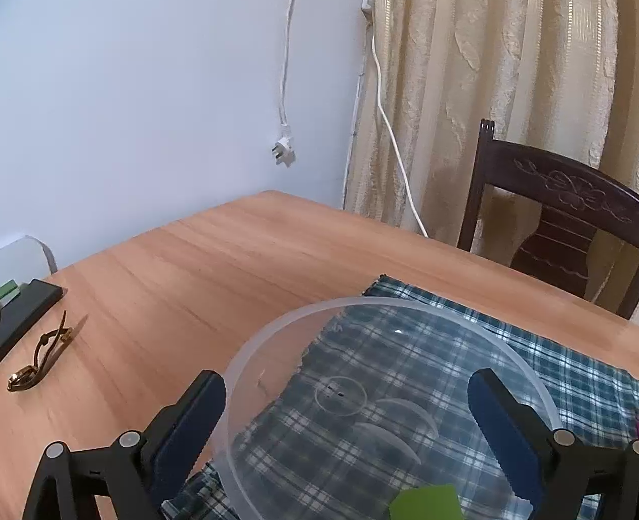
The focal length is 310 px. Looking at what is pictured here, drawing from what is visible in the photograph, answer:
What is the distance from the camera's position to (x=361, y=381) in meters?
0.215

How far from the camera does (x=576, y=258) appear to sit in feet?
1.311

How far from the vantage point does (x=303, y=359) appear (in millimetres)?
230

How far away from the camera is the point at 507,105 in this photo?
47.9 cm

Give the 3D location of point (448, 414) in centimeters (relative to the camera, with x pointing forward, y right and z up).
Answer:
(18.9, 9.0, -10.9)

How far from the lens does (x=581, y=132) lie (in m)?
0.407

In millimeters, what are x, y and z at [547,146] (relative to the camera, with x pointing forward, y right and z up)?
(473, 447, 242)

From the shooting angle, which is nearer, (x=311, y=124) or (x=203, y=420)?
(x=203, y=420)

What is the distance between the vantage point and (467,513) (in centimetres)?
12.0

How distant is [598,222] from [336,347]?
1.578 feet

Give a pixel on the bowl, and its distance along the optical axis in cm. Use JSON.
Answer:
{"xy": [246, 363], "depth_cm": 18.3}

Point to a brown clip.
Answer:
[40, 357]

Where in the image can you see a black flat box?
[23,318]

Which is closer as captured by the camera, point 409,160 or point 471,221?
point 471,221

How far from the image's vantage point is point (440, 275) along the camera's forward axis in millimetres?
372

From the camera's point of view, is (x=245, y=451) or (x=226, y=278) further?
(x=226, y=278)

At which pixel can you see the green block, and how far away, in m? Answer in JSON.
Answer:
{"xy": [427, 514], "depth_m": 0.102}

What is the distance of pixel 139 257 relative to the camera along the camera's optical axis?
1.163 feet

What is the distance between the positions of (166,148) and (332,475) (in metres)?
0.483

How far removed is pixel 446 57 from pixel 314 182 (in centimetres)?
46.0

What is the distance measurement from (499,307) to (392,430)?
224 millimetres
